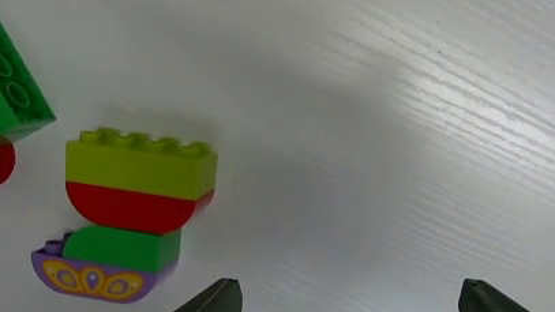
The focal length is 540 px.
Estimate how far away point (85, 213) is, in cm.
25.6
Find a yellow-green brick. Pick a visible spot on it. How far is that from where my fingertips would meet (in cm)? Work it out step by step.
Where the fingertips would meet: at (348, 290), depth ≈ 14.9 cm
Yellow-green brick: at (108, 158), depth ≈ 25.0 cm
Forward = object depth − fingertip depth = 25.0 − 14.9 = 10.1 cm
Right of the fingertips ≈ -11.4 cm
Down from the fingertips ≈ -4.7 cm
Straight-line distance = √(forward² + right² + down²) = √(10.1² + (-11.4)² + (-4.7)²) = 15.9 cm
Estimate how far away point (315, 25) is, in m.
0.262
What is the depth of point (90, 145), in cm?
24.9
